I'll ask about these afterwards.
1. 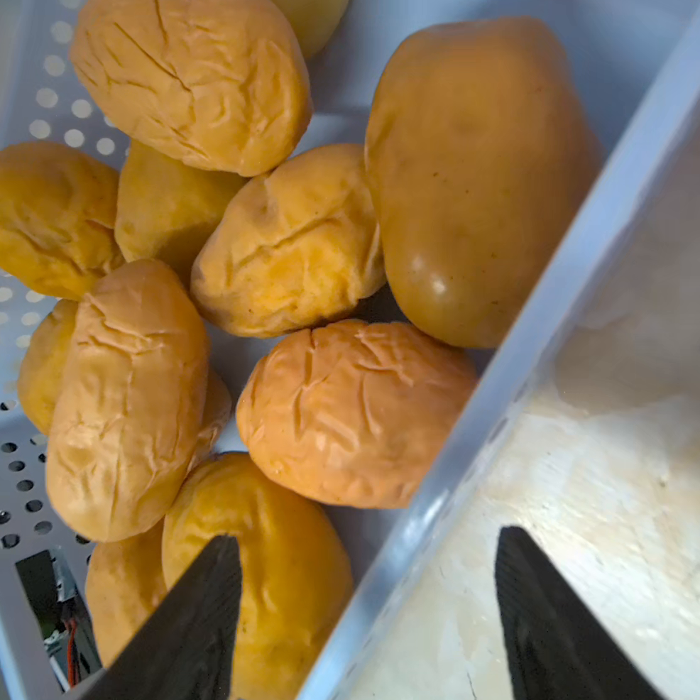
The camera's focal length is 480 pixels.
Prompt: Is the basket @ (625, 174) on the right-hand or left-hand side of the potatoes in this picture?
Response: right

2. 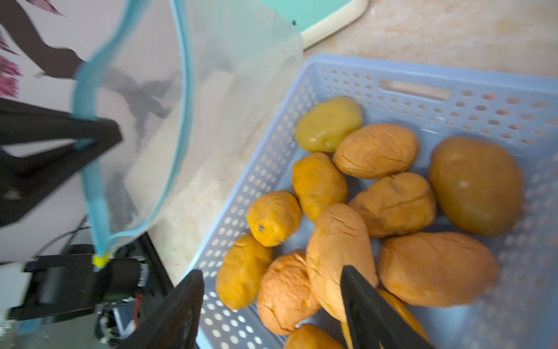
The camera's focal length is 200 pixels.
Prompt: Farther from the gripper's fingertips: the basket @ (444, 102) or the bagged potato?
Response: the basket

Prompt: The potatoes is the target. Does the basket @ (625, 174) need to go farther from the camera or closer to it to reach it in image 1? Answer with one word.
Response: farther

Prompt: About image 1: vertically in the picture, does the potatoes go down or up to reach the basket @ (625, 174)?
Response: up

